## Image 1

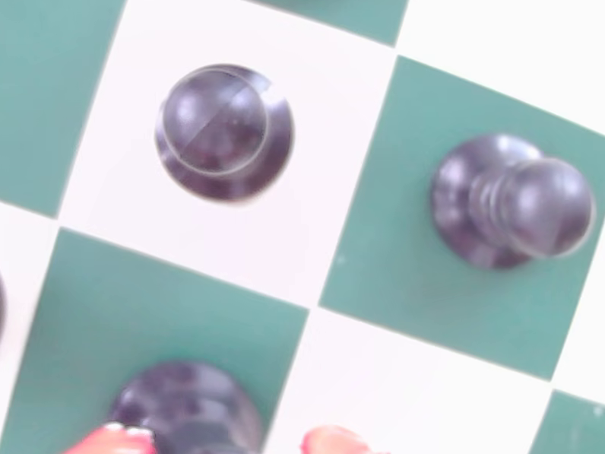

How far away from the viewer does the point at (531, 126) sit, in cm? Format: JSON {"answer_cm": 12.7}
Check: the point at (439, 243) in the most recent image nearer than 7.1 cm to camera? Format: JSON {"answer": false}
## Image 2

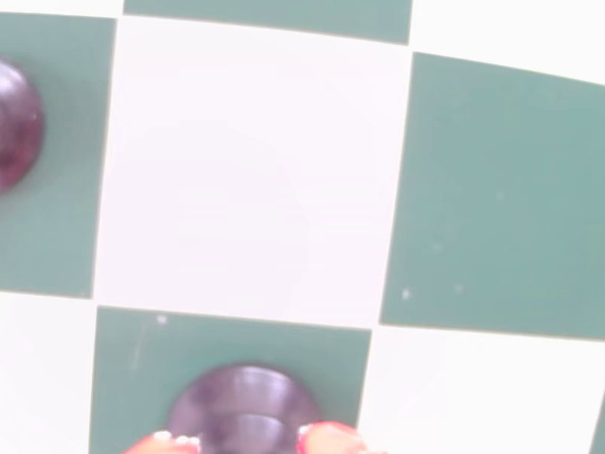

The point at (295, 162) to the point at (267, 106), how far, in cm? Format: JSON {"answer_cm": 0.8}
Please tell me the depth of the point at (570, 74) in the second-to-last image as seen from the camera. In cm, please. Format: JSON {"answer_cm": 12.6}
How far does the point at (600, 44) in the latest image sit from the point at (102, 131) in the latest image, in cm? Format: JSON {"answer_cm": 6.7}
